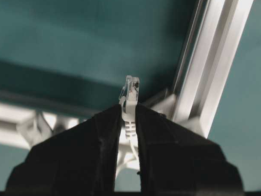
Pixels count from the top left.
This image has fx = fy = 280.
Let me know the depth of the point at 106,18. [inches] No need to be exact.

About 8 in.

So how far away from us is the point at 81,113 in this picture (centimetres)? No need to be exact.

I'd estimate 21 cm.

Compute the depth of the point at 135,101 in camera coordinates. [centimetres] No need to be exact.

16 cm or so.

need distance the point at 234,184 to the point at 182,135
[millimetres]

Around 30 mm, point to point.

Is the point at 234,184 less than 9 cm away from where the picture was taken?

Yes

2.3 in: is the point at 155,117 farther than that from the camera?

Yes

